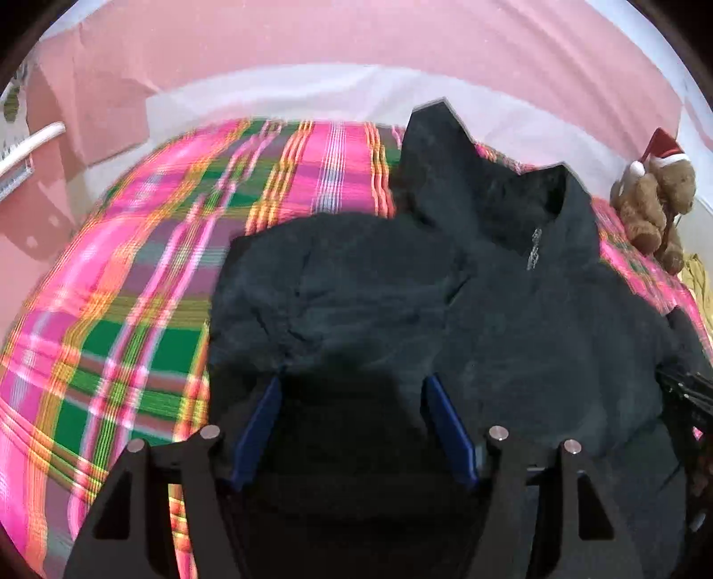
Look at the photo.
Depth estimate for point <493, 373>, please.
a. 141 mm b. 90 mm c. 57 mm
a.
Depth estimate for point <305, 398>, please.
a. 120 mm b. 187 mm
a.
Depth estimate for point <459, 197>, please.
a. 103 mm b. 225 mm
b.
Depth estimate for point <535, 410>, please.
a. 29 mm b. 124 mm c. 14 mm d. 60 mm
b.
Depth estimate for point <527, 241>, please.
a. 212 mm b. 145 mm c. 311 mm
a.
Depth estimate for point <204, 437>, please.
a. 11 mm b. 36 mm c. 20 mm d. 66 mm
d.
